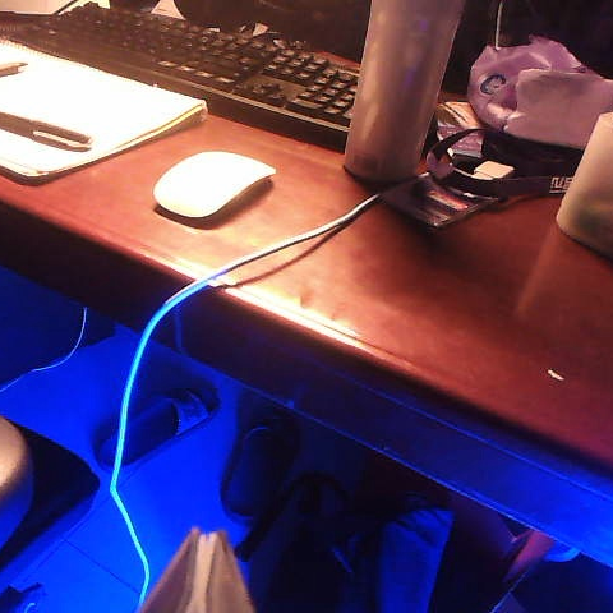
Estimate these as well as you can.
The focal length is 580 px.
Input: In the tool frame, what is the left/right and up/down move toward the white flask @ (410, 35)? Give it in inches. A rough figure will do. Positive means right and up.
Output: (4, 2)
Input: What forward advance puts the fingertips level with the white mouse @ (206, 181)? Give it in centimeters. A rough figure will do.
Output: 37
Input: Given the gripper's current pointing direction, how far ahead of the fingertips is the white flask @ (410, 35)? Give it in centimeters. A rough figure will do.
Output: 41
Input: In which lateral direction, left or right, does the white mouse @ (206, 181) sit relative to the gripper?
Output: left
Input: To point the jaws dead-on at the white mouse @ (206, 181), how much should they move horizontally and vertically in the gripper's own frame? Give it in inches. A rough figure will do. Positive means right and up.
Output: (-2, -2)
